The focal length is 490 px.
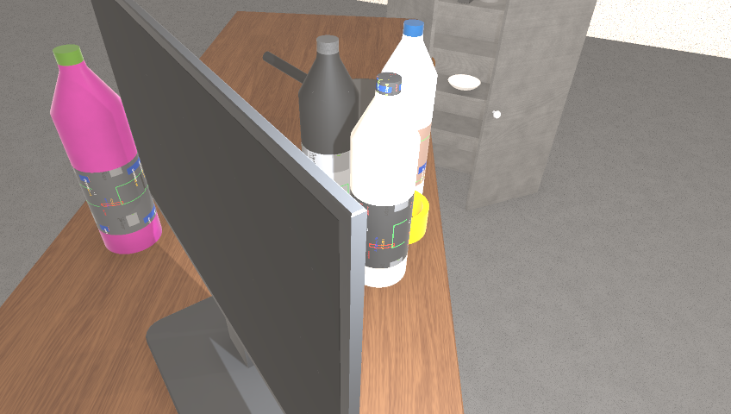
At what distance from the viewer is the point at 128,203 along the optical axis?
2.346ft

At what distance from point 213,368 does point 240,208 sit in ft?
1.16

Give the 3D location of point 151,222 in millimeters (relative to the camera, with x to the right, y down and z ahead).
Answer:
(-336, 24, 766)

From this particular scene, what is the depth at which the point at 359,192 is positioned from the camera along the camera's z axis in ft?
2.07

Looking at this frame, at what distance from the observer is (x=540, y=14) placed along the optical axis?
1.57 metres

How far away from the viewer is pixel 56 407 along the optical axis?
568 millimetres

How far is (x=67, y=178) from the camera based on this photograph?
2.13m

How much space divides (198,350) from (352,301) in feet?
1.52

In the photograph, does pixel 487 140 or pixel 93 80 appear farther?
pixel 487 140

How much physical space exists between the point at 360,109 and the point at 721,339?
1396 mm

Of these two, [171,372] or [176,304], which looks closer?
[171,372]

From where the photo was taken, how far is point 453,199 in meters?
2.08

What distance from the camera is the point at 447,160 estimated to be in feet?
7.52

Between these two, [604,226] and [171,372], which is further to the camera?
[604,226]

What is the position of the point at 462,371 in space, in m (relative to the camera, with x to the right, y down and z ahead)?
(0.286, 0.484, 1.438)

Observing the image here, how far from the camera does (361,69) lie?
1.35 m

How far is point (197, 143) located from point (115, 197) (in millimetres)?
409
